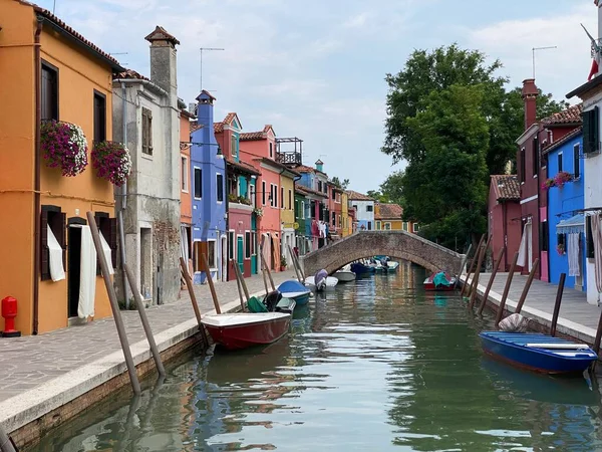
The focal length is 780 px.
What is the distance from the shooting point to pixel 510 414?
1017cm

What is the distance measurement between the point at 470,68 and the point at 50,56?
3572 cm

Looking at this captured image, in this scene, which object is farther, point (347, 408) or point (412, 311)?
point (412, 311)

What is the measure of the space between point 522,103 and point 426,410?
3744 cm

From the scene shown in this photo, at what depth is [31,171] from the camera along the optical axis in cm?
1356

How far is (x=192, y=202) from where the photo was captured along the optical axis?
3025 cm

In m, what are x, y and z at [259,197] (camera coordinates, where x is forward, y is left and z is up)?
(41.12, 2.18, 1.50)

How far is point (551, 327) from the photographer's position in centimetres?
1479

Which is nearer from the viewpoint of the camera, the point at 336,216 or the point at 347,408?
the point at 347,408

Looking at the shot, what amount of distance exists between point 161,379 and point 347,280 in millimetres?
32036

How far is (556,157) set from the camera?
2650 cm

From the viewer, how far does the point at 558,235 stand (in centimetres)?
2631

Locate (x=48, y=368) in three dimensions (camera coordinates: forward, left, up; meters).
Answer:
(10.30, 3.31, -1.86)

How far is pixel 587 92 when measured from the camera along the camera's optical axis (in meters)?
18.9

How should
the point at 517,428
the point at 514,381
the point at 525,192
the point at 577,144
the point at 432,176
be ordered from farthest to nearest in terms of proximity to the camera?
the point at 432,176, the point at 525,192, the point at 577,144, the point at 514,381, the point at 517,428

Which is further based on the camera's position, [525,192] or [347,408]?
[525,192]

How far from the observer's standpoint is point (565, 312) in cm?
1714

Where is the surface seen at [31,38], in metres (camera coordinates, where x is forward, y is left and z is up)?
(13.66, 4.69, 3.26)

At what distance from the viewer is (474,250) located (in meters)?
44.6

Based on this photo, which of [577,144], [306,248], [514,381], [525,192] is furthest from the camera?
[306,248]

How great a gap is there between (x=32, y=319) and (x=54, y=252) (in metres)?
1.29

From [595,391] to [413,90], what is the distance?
36958 millimetres

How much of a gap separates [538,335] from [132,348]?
23.7 feet
